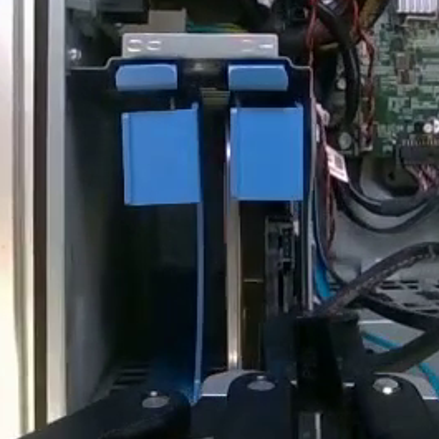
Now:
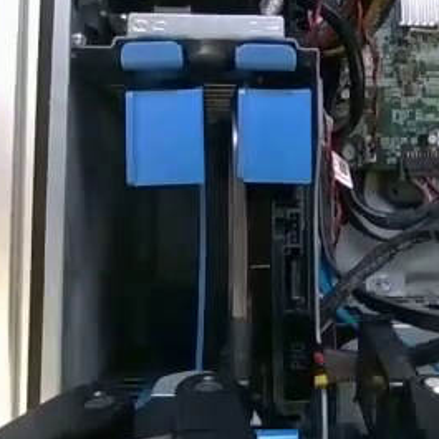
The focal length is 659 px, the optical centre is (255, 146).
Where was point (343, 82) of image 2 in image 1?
[340, 72]
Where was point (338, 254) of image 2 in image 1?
[335, 245]
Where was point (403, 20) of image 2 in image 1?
[400, 8]
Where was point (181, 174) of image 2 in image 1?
[177, 192]
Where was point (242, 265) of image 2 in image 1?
[236, 278]
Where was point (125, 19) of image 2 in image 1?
[119, 31]
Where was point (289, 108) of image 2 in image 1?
[281, 125]
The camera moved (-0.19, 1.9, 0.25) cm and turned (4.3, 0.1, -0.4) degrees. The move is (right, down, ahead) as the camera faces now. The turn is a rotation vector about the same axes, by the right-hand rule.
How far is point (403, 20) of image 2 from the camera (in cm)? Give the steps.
Match in image 1: (400, 8)
Lens distortion: small
Without the rotation = (400, 8) rotated by (-4.3, -0.1, 0.4) degrees = (398, 60)
Disparity in y = 60 − 20 = 40 px
Pixels from centre = 60 − 146 = -86 px
Depth = (focal length × move down − pixels from centre × move ahead) ÷ disparity = (659 × 1.9 − (-86) × 0.25) ÷ 40 = (1252.1 − (-21.5)) ÷ 40 = 1273.6 ÷ 40 = 31.8 cm
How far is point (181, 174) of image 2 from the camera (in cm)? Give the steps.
Match in image 1: (177, 192)
Lens distortion: small
Without the rotation = (177, 192) rotated by (-4.3, -0.1, 0.4) degrees = (175, 242)
Disparity in y = 242 − 174 = 68 px
Pixels from centre = 242 − 146 = 96 px
Depth = (focal length × move down − pixels from centre × move ahead) ÷ disparity = (659 × 1.9 − 96 × 0.25) ÷ 68 = (1252.1 − 24) ÷ 68 = 1228.1 ÷ 68 = 18.1 cm
